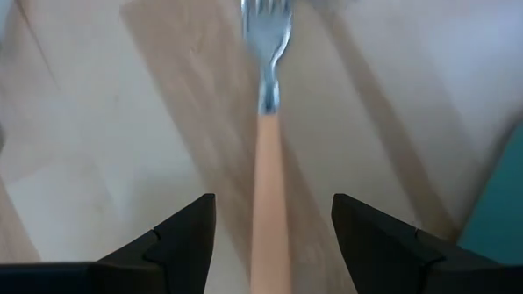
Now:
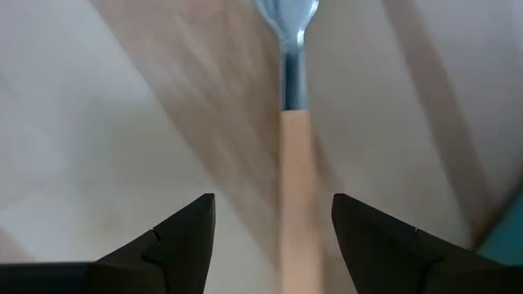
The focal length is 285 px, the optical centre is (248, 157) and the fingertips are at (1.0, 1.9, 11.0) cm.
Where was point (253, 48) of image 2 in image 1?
[241, 73]
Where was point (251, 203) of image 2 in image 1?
[229, 197]
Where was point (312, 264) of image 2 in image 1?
[283, 266]
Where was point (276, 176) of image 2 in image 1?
[251, 172]
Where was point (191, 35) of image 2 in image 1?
[197, 60]
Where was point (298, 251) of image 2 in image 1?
[269, 252]
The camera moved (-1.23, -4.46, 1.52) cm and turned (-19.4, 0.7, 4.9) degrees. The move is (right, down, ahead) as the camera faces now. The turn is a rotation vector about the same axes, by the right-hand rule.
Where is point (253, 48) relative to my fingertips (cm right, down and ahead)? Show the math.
Match in image 1: (241, 73)
Lens distortion: small
With the camera's turn undone = (241, 73) rotated by (19.4, -0.7, -4.9) degrees = (223, -47)
Shift in y = -47 - 48 = -95 px
Pixels from centre = -47 - 157 = -204 px
Depth = (focal length * move down - pixels from centre * move ahead) / shift = (285 * (-4.46) - (-204) * 1.52) / (-95) = (-1271.1 - (-310.08)) / (-95) = -961.02 / (-95) = 10.1 cm
Right of the camera = (x - centre x) * depth / focal length = (253 - 248) * 10.1 / 285 = 0.2 cm
Down from the camera = (y - centre y) * depth / focal length = (48 - 157) * 10.1 / 285 = -3.9 cm
Offset = (right, down, depth) - fingertips = (0.2, -3.9, 10.1) - (1.0, 1.9, 11.0) = (-0.8, -5.8, -0.9) cm
Is that point where the fingertips would close? no
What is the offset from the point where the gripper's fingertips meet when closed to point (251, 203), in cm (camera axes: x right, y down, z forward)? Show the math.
Match in image 1: (229, 197)
Lens distortion: small
With the camera's turn undone = (229, 197) rotated by (19.4, -0.7, -4.9) degrees = (225, 101)
Shift in y = 101 - 203 = -102 px
Pixels from centre = 101 - 157 = -56 px
Depth = (focal length * move down - pixels from centre * move ahead) / shift = (285 * (-4.46) - (-56) * 1.52) / (-102) = (-1271.1 - (-85.12)) / (-102) = -1185.98 / (-102) = 11.6 cm
Right of the camera = (x - centre x) * depth / focal length = (251 - 248) * 11.6 / 285 = 0.1 cm
Down from the camera = (y - centre y) * depth / focal length = (203 - 157) * 11.6 / 285 = 1.9 cm
Offset = (right, down, depth) - fingertips = (0.1, 1.9, 11.6) - (1.0, 1.9, 11.0) = (-0.9, 0.0, 0.6) cm
Is that point where the fingertips would close? maybe
